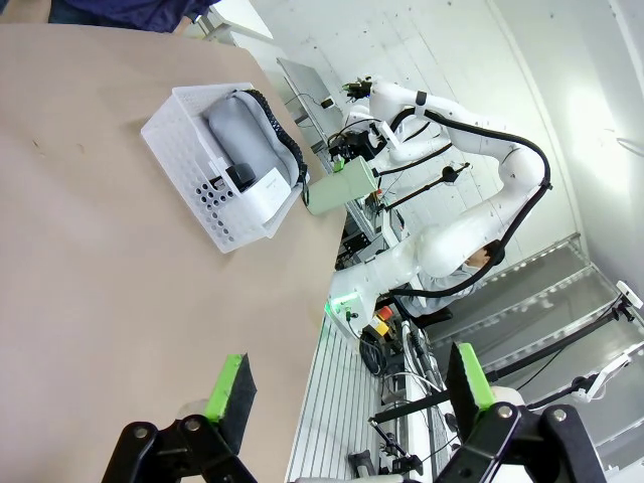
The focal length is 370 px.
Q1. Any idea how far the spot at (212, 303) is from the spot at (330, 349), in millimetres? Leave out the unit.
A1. 578

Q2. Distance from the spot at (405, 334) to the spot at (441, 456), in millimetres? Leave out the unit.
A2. 454

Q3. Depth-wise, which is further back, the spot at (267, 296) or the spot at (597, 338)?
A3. spot at (597, 338)

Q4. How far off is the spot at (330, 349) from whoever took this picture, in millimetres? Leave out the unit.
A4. 923

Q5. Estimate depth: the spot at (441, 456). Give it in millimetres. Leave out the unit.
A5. 966

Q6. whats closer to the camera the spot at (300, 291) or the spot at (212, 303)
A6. spot at (212, 303)

